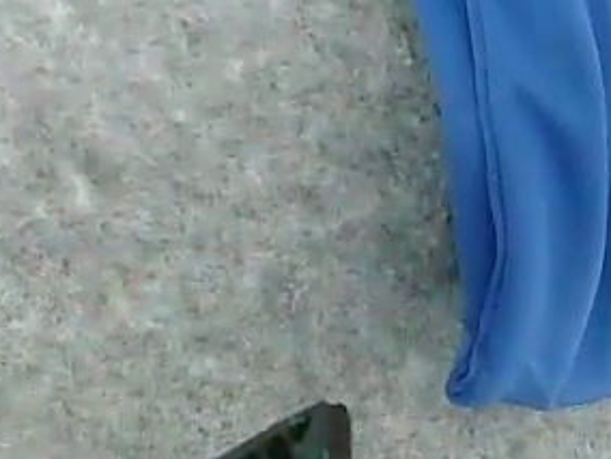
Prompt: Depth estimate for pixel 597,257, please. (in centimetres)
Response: 18.5 centimetres

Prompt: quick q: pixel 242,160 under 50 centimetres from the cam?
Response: yes

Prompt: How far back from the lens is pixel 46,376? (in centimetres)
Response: 21.1 centimetres

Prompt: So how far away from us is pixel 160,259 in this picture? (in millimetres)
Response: 213 millimetres

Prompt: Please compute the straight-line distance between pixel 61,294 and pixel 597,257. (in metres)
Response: 0.111 metres

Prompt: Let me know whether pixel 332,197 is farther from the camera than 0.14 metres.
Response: yes

